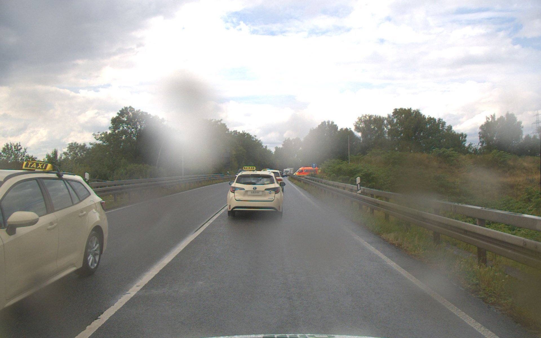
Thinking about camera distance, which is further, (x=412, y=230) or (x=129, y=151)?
(x=129, y=151)

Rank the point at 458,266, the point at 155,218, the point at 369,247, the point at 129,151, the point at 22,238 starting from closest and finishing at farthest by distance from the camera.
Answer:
the point at 22,238
the point at 458,266
the point at 369,247
the point at 155,218
the point at 129,151

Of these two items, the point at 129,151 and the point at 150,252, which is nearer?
the point at 150,252

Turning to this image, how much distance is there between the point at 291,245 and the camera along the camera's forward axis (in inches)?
364

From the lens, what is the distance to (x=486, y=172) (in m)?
70.7

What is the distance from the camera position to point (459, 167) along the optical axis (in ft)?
233

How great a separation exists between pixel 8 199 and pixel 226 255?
4.17 meters

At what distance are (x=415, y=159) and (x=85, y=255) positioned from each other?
6914 cm

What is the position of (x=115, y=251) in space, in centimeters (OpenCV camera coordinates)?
(-258, 131, 735)

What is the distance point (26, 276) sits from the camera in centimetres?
474

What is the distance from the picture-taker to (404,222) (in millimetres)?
12171

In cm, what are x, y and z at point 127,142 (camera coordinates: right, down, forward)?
(-2451, -369, 7543)

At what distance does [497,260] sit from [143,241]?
664 centimetres

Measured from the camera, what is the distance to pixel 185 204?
19.4 m

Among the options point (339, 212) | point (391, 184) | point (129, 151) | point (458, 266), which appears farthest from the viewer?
point (129, 151)

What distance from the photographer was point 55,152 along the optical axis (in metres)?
65.2

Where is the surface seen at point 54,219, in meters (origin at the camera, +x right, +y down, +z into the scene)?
(-2.55, 0.59, 5.27)

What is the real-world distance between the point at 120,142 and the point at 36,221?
7528cm

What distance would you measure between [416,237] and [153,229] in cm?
623

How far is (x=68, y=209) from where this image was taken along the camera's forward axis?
542cm

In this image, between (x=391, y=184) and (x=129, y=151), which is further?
(x=129, y=151)

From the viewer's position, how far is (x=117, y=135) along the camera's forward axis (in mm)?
77923

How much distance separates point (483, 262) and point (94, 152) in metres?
76.2
